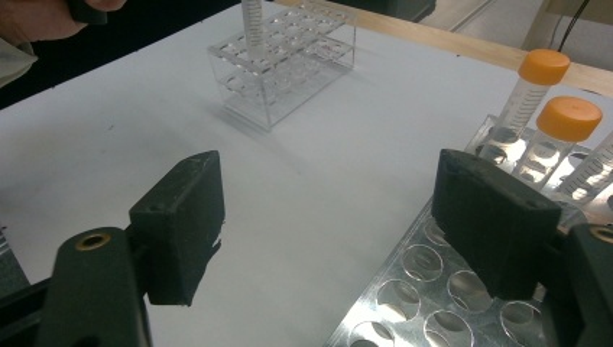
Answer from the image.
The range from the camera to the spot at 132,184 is 12 in.
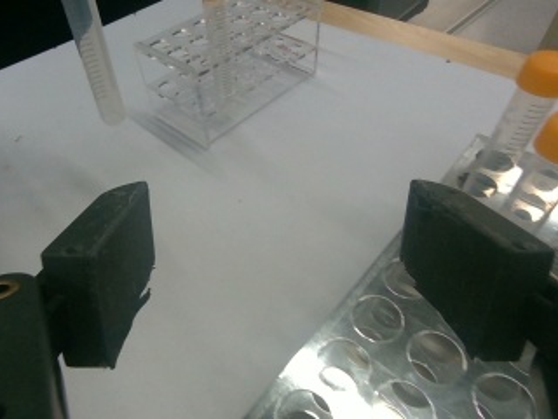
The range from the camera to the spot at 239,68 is 13 in.
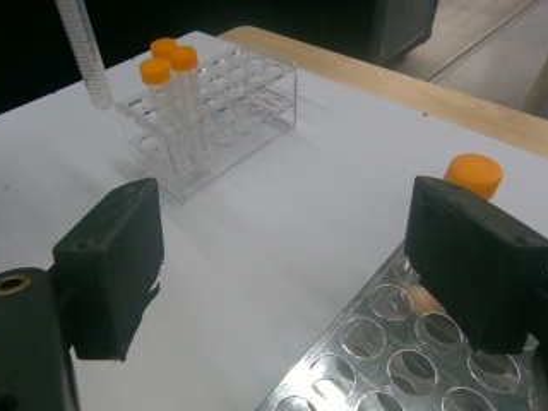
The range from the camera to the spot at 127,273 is 3 in.
